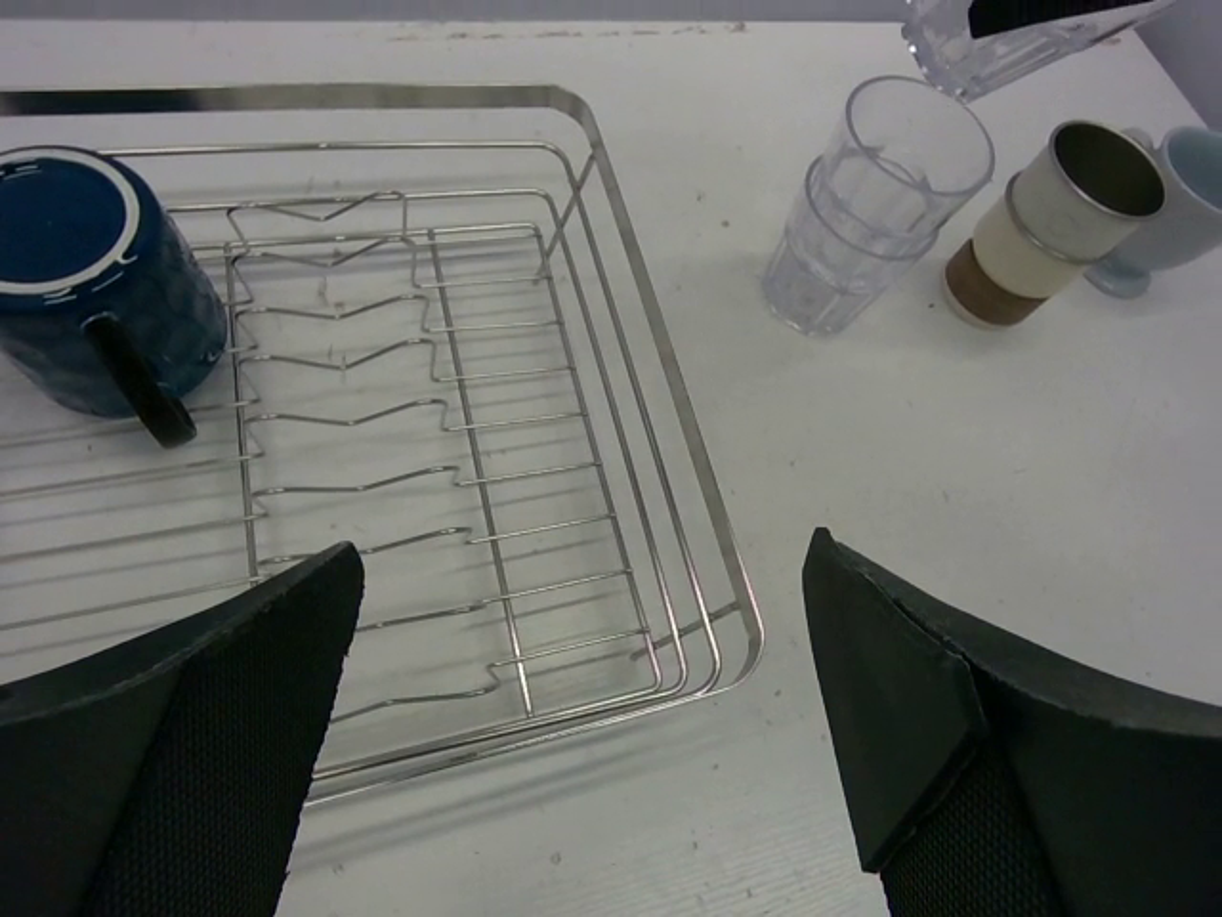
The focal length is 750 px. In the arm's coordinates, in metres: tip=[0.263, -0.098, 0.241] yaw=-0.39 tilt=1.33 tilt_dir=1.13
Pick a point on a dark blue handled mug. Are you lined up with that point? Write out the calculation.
Dark blue handled mug: at (86, 277)
Where the gripper would land, going straight down: (512, 729)
Offset right in the image ~ -0.175 m
Offset up in the image ~ 0.145 m
Image right, in the arm's axes = (cos(yaw), sin(yaw)) = (cos(-0.39), sin(-0.39)) = (0.925, -0.380)
Image up, in the arm's axes = (-sin(yaw), cos(yaw)) = (0.380, 0.925)
Move = offset right * image right + offset up * image up = -0.175 * (0.925, -0.380) + 0.145 * (0.380, 0.925) = (-0.107, 0.201) m
New position = tip + move = (0.263, -0.098) + (-0.107, 0.201) = (0.156, 0.103) m
Distance to move = sqrt((-0.107)**2 + 0.201**2) = 0.228 m
Lined up (within 0.02 m)? 0.228 >= 0.02, so no
